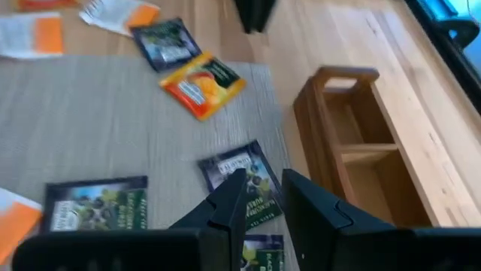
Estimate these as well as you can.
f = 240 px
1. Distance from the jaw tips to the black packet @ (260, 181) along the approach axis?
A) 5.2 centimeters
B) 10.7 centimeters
B
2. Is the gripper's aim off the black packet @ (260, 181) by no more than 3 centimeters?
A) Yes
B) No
B
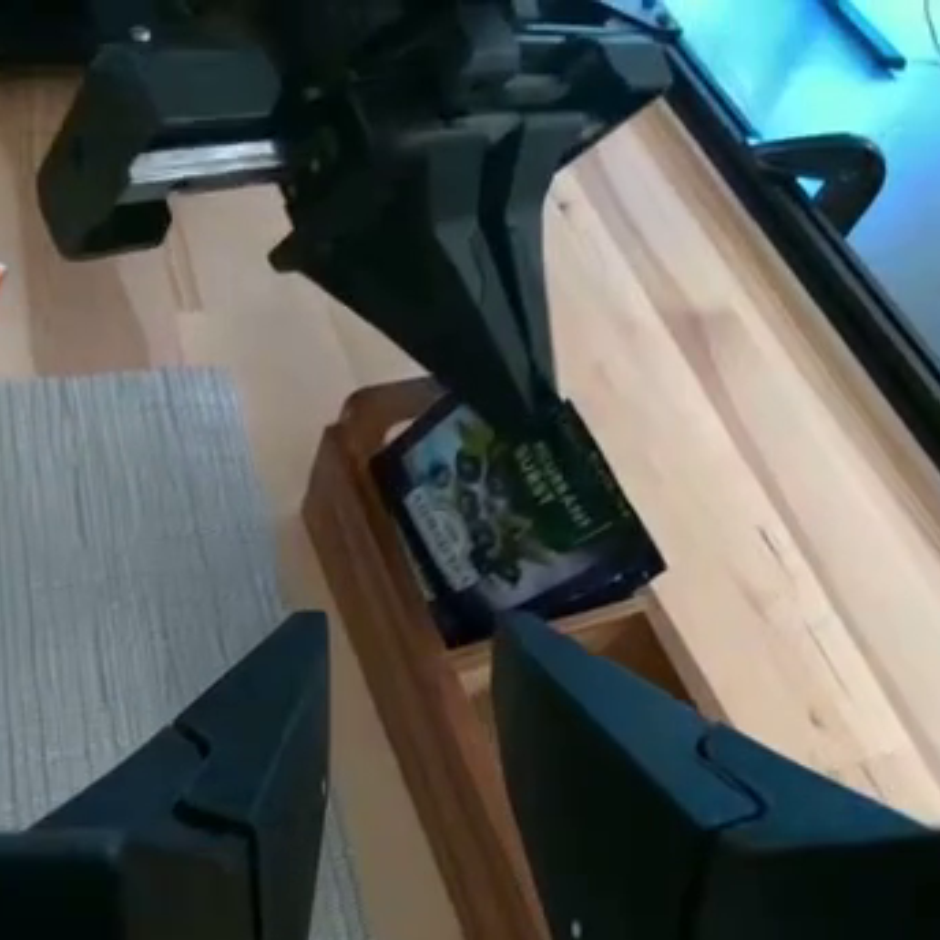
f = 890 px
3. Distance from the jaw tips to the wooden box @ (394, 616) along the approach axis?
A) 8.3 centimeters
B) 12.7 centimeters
B
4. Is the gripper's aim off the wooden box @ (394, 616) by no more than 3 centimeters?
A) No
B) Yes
A
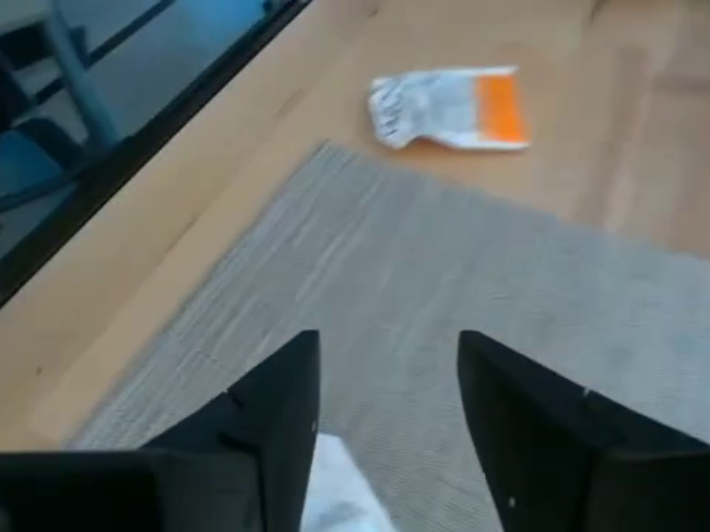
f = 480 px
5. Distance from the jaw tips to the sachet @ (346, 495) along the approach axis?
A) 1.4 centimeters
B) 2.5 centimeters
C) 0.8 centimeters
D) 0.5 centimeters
B
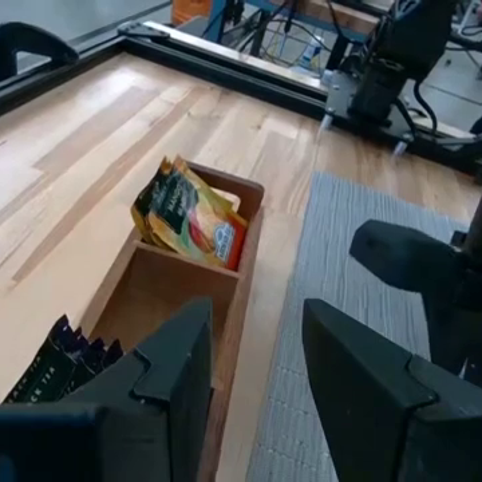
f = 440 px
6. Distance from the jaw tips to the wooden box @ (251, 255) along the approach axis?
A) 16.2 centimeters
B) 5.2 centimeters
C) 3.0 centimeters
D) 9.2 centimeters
A
